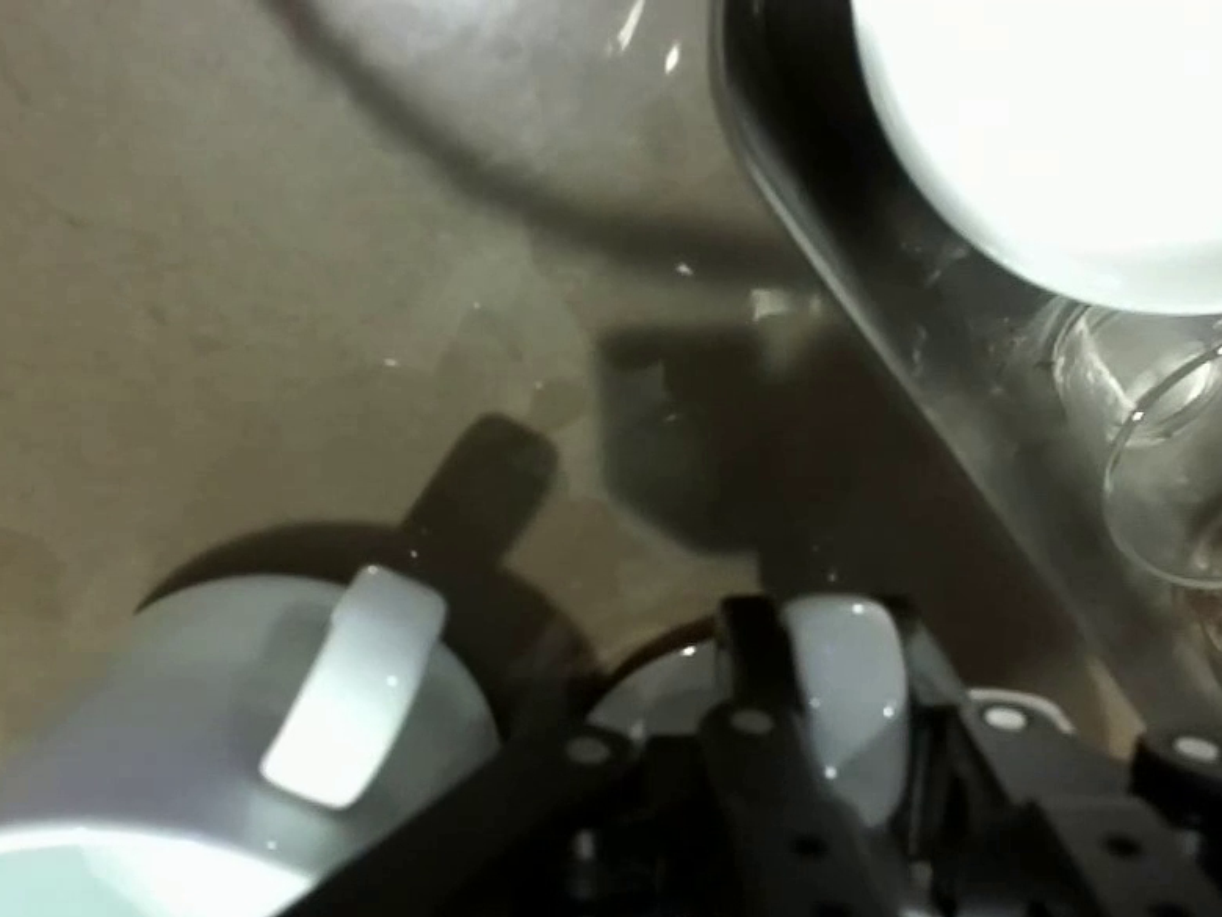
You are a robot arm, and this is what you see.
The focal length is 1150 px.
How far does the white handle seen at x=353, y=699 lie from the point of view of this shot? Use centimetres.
roughly 15.8 cm

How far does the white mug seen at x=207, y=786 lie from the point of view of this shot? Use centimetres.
roughly 15.6 cm

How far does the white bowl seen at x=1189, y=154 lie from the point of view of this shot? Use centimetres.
roughly 27.5 cm

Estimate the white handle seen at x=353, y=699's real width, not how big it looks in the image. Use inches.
roughly 0.6 in

